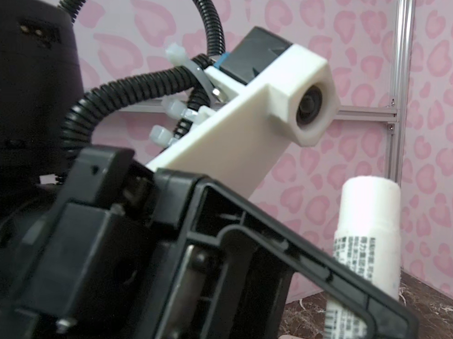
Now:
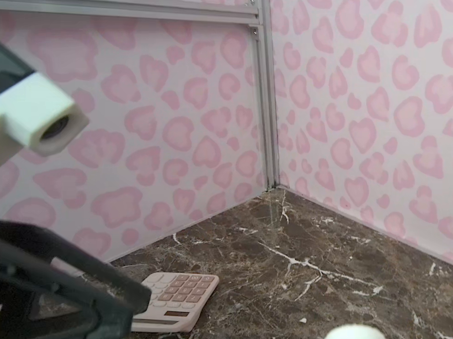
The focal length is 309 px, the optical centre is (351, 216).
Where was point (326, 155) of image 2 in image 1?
[448, 240]
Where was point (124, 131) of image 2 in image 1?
[278, 204]
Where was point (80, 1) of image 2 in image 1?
hidden
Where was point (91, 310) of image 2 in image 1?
moved
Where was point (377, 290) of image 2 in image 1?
out of view
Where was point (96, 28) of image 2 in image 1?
hidden
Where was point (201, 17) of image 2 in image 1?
[352, 116]
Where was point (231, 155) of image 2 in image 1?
hidden
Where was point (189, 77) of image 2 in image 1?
[333, 163]
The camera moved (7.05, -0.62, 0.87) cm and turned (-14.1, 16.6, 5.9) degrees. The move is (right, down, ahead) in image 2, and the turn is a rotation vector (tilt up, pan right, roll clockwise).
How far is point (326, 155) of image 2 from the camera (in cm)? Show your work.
In image 1: (448, 240)
Lens distortion: small
Corrected for the turn = (448, 240) rotated by (14.1, -16.6, -5.9) degrees = (354, 158)
Parallax in x = 354 - 326 = 28 px
Pixels from centre = 354 - 351 = 3 px
Depth = (focal length × move right - pixels from centre × move ahead) / parallax = (309 × 7.05 - 3 × 0.87) / 28 = (2178.45 - 2.61) / 28 = 2175.84 / 28 = 77.7 cm
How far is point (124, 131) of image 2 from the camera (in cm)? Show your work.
In image 1: (278, 204)
Lens distortion: small, but non-square pixels can throw off triangulation
Estimated depth ≈ 59.8 cm
